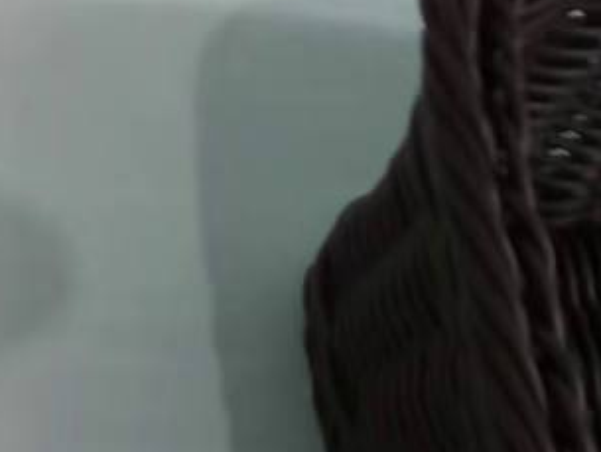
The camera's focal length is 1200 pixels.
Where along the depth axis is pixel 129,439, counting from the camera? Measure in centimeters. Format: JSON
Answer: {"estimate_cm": 29.9}
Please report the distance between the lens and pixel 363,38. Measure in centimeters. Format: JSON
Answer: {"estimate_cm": 37.7}
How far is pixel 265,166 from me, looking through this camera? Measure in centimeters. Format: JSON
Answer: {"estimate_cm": 34.5}
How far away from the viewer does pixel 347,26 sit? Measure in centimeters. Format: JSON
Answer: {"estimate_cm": 37.6}
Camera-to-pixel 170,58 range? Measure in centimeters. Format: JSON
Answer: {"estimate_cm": 34.6}
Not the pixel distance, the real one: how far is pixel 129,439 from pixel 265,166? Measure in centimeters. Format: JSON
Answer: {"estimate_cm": 9.0}
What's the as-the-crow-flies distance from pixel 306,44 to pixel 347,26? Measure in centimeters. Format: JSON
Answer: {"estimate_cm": 1.7}
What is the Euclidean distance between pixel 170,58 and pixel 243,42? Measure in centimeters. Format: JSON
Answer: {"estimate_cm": 2.5}
